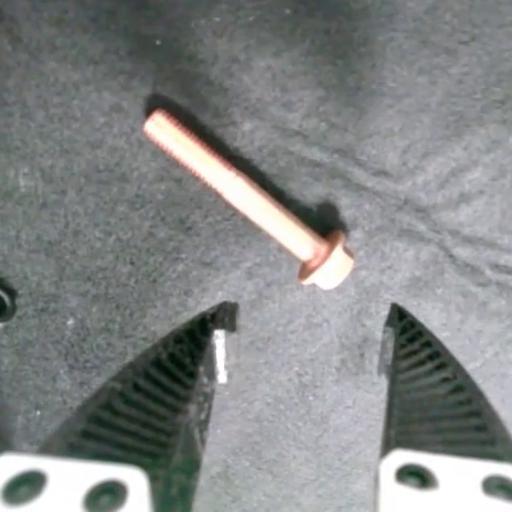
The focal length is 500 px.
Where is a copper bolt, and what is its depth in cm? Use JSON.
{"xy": [246, 198], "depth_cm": 15.7}
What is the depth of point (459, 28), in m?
0.138
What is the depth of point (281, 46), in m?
0.142
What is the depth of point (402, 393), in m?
0.096
